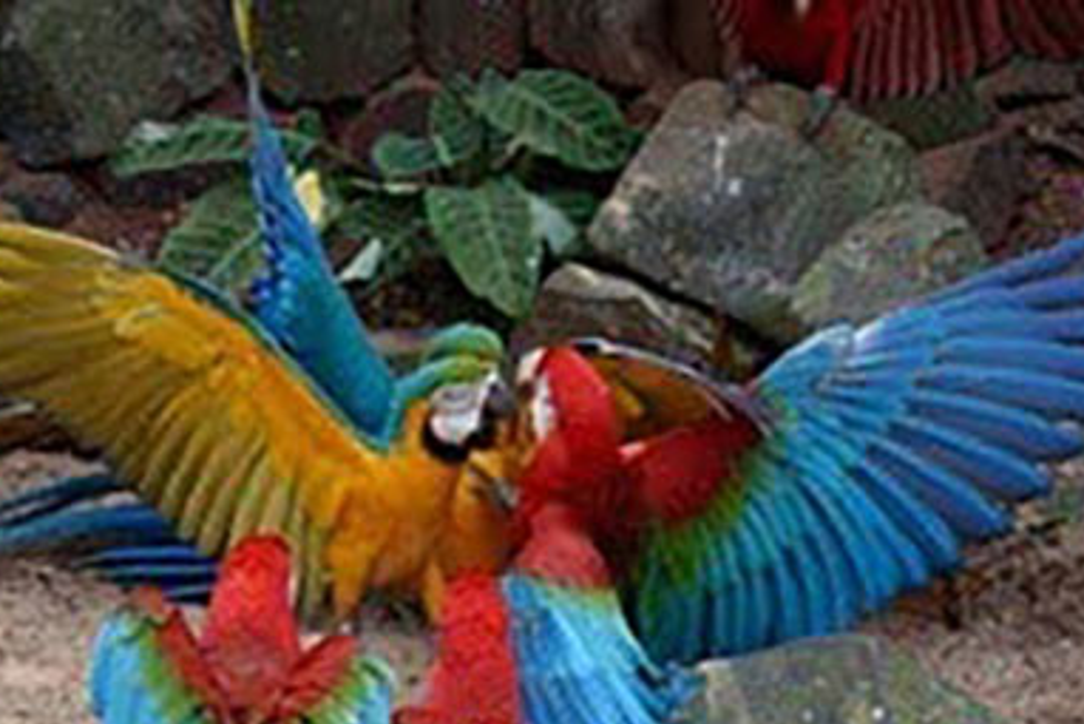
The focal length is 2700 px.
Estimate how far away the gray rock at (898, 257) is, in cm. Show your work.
Edge pixels: (788, 315), (971, 225)
Physical size ~ 26.2 cm
Apparent size = sqrt((971 - 788)**2 + (315 - 225)**2) = 204 px
Distance = focal length * physical size / apparent size = 2700 * 26.2 / 204 = 346.8 cm
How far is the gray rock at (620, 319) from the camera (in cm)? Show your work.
Edge pixels: (531, 304), (722, 332)
Physical size ~ 25.3 cm
Apparent size = sqrt((722 - 531)**2 + (332 - 304)**2) = 193 px
Distance = focal length * physical size / apparent size = 2700 * 25.3 / 193 = 353.9 cm
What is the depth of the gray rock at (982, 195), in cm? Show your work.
Edge pixels: (991, 128), (991, 249)
Physical size ~ 17.7 cm
Apparent size = 249 - 128 = 121 px
Distance = focal length * physical size / apparent size = 2700 * 17.7 / 121 = 395.0 cm
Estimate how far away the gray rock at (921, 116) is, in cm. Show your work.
Edge pixels: (875, 121), (991, 100)
Physical size ~ 17.4 cm
Apparent size = sqrt((991 - 875)**2 + (121 - 100)**2) = 118 px
Distance = focal length * physical size / apparent size = 2700 * 17.4 / 118 = 398.1 cm
